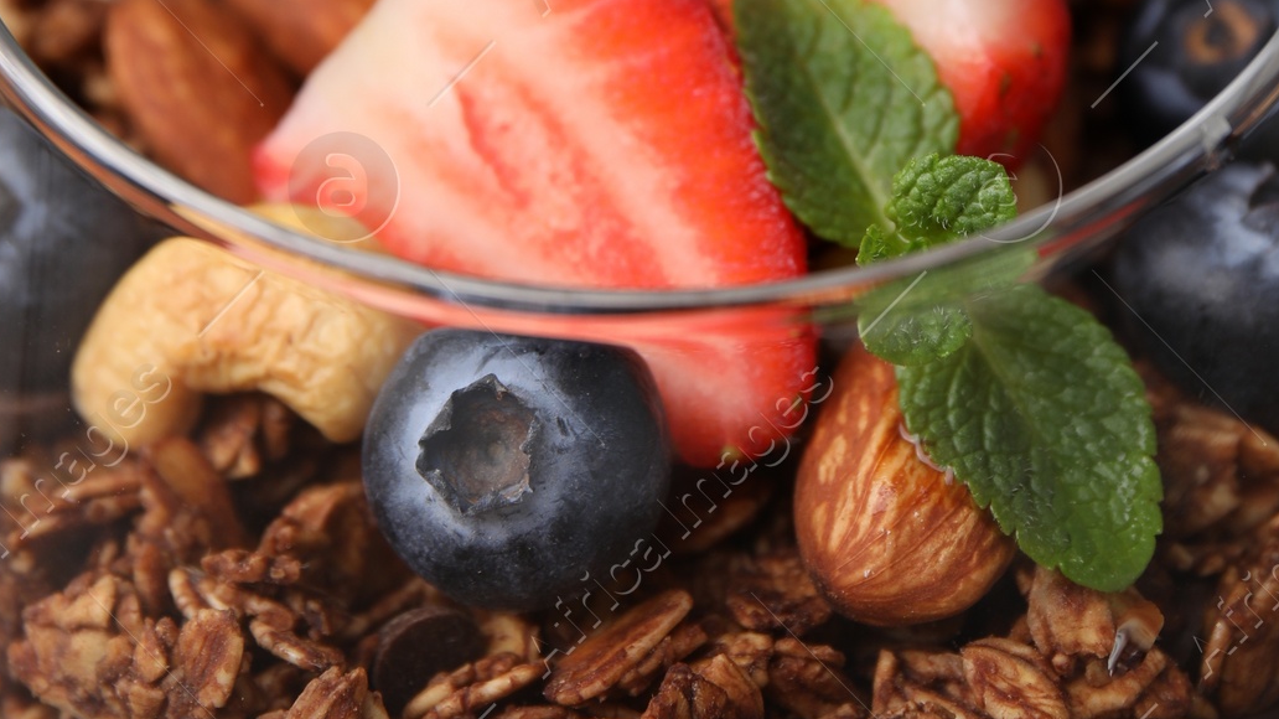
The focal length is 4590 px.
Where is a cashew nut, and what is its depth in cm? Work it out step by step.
Position in the image: (229, 345)
Opposite edges: (77, 348), (413, 336)
Size in the image = √((413 - 77)² + (348 - 336)²) = 336 px
Real size ≈ 1.7 cm
Distance = focal length · real size / size in the image = 4590 · 1.7 / 336 = 23.2 cm
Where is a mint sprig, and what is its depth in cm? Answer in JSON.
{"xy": [952, 325], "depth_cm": 23.0}
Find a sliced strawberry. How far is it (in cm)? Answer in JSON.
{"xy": [571, 136], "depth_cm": 25.0}
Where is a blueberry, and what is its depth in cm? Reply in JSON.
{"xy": [1263, 298], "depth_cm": 24.5}
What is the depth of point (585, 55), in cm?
25.2
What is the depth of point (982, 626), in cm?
23.3
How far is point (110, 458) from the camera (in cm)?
24.2
